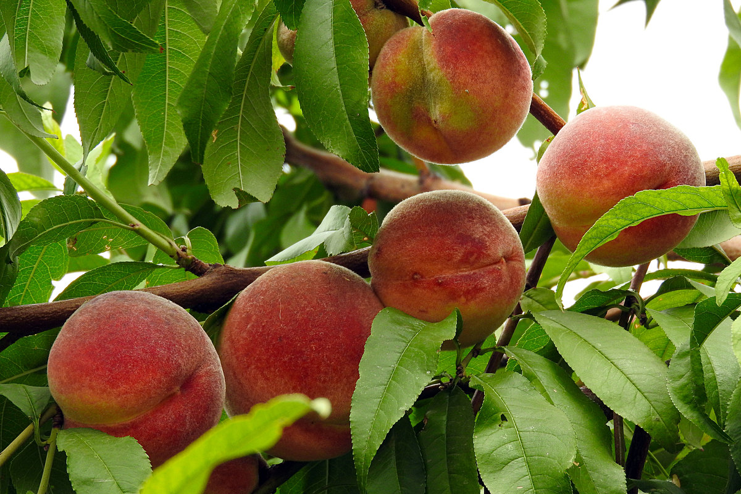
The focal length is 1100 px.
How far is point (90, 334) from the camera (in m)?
0.440
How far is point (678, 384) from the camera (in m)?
0.436
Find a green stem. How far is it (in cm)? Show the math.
Position in the image: (108, 200)
Endpoints: (26, 134), (188, 263)
Apparent size = √((188 - 26)² + (263 - 134)²) = 207 px
True size ≈ 9.7 cm
Depth = focal length · true size / apparent size = 1100 · 9.7 / 207 = 51.5 cm
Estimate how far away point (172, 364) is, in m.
0.442
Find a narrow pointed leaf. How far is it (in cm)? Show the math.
Position in the image: (248, 127)
Endpoints: (234, 207), (269, 4)
Apparent size = √((269 - 234)² + (207 - 4)²) = 206 px
True size ≈ 9.6 cm
Depth = focal length · true size / apparent size = 1100 · 9.6 / 206 = 51.3 cm
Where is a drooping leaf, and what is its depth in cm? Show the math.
Position in the image: (640, 213)
Endpoints: (559, 280), (719, 185)
Apparent size = √((719 - 559)² + (280 - 185)²) = 186 px
True size ≈ 7.5 cm
Depth = focal length · true size / apparent size = 1100 · 7.5 / 186 = 44.4 cm
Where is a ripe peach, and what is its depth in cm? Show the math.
Position in the image: (299, 349)
Endpoints: (293, 459), (304, 260)
Apparent size = √((304 - 293)² + (459 - 260)²) = 199 px
True size ≈ 8.3 cm
Depth = focal length · true size / apparent size = 1100 · 8.3 / 199 = 45.9 cm
